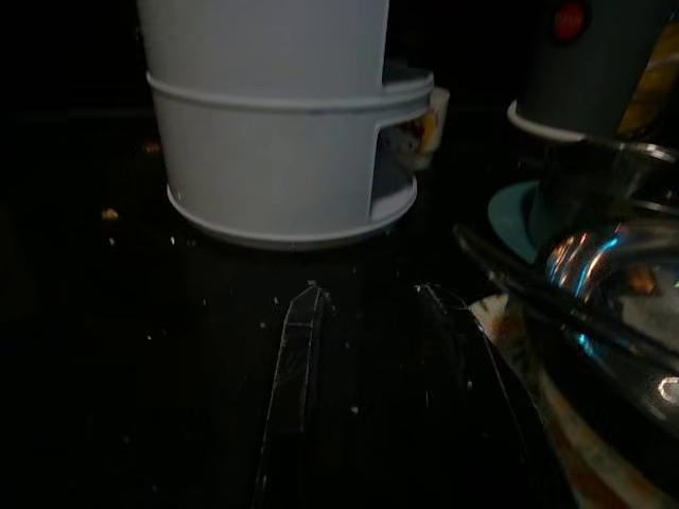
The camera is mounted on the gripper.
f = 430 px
Q1. Estimate, in the real 3D scene, the distance from point (222, 252) to point (320, 65).
A1. approx. 15.5 centimeters

Q2. Let me know the depth of point (184, 270).
A2. approx. 30.8 centimeters

Q3. Depth reading at point (598, 124)?
A3. approx. 48.1 centimeters

Q4. How far into the scene is point (320, 65), counting from the camera?
A4. approx. 26.9 centimeters

